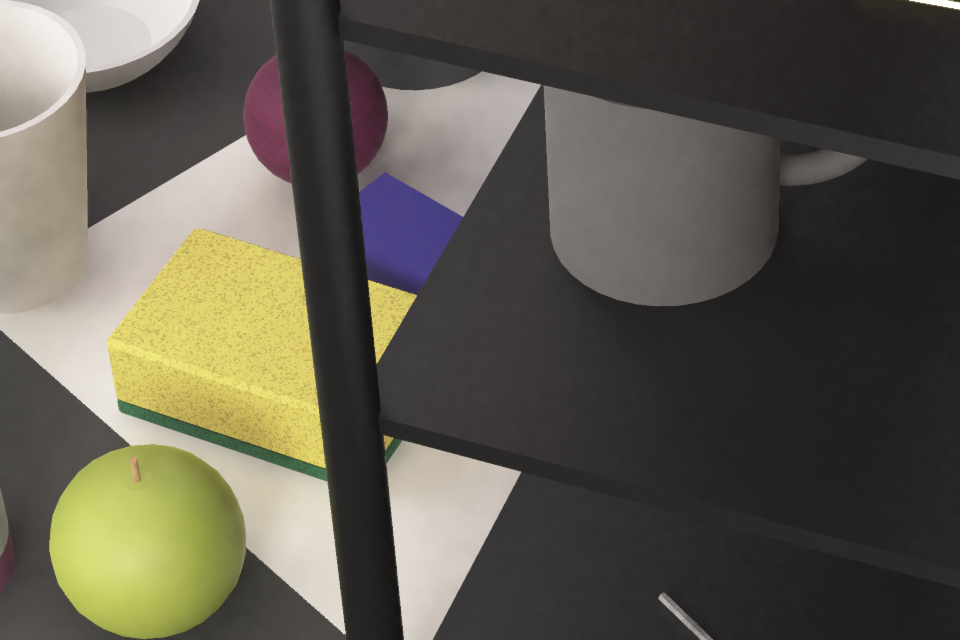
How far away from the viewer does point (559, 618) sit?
111.9 cm

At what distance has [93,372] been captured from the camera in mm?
1225

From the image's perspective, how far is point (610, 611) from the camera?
3.676 feet

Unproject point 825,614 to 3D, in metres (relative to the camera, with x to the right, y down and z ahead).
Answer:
(0.118, 0.101, 1.115)

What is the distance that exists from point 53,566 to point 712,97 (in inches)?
14.74

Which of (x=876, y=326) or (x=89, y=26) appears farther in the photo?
(x=89, y=26)

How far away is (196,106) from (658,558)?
314 mm

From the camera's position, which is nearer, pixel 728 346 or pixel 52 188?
pixel 728 346

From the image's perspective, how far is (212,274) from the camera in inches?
47.44

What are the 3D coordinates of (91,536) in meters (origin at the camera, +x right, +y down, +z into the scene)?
(-0.130, 0.073, 1.094)

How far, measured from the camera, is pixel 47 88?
4.078 ft

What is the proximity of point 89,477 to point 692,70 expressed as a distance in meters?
0.343

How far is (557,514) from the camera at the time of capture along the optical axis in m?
1.153

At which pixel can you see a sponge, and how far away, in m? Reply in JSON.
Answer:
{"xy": [234, 351], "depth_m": 1.176}

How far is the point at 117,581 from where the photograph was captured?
1092 mm

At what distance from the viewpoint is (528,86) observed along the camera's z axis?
4.363 ft

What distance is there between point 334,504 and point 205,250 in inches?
9.27

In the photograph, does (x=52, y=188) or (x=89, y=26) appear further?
(x=89, y=26)
